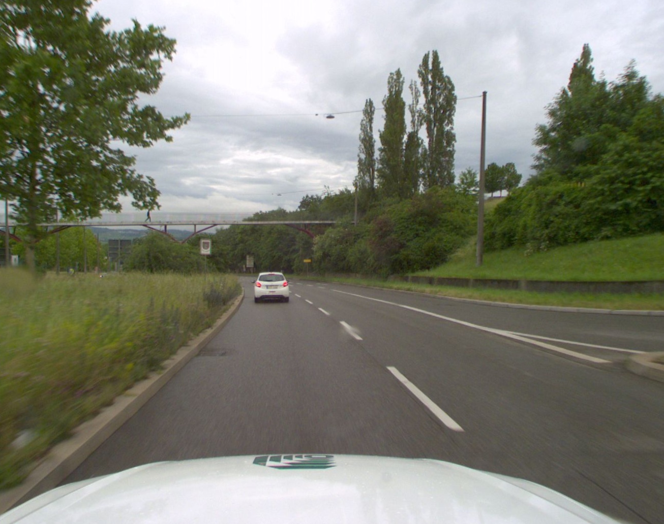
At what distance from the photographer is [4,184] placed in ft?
41.1

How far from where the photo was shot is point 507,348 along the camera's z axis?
9.61 m

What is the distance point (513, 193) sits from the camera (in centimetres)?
3320

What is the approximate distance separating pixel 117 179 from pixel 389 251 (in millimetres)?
30501

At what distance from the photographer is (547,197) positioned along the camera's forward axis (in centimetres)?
2730

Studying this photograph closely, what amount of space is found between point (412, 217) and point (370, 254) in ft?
18.4

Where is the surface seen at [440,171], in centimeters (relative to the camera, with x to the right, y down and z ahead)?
(1467, -1238, 7087)

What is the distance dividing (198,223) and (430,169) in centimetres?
3243

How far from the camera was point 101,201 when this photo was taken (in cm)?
1368

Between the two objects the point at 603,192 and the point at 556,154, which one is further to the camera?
the point at 556,154

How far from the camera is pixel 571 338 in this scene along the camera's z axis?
425 inches

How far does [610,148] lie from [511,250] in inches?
299

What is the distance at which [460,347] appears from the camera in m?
9.96

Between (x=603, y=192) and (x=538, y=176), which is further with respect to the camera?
(x=538, y=176)

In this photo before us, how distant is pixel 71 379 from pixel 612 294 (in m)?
17.7

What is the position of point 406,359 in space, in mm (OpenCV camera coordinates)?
(1202, 1635, 8439)

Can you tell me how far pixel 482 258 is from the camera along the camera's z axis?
30.9 metres

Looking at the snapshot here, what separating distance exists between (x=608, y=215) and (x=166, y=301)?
2258 centimetres

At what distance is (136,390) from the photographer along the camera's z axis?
5.71 metres

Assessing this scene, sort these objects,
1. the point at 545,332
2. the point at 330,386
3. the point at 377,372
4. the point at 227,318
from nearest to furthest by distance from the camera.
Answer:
the point at 330,386 < the point at 377,372 < the point at 545,332 < the point at 227,318

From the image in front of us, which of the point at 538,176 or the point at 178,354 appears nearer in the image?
the point at 178,354

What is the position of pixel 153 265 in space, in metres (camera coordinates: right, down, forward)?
(-13.40, 0.28, 35.30)

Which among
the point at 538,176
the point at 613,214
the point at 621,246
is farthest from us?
the point at 538,176
